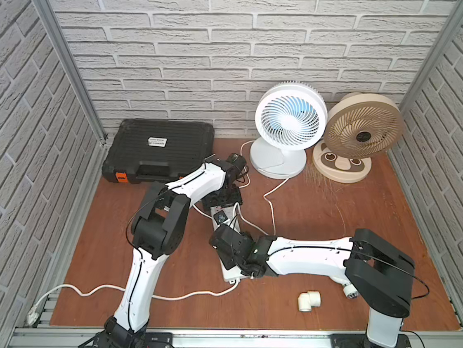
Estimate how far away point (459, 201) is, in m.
0.875
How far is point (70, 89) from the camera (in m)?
1.035
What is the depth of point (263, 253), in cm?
62.9
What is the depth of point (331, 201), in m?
1.042
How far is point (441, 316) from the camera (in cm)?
81.8
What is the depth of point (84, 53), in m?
0.981
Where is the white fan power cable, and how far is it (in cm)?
(270, 190), 105.2 cm
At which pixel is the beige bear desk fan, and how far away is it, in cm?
(361, 128), 92.1 cm
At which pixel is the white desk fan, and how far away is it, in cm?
(290, 118), 90.5 cm
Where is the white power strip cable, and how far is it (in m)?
(31, 316), 0.826 m
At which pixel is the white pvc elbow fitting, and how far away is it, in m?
(306, 300), 0.809 m
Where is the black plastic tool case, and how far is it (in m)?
(142, 151), 1.088 m
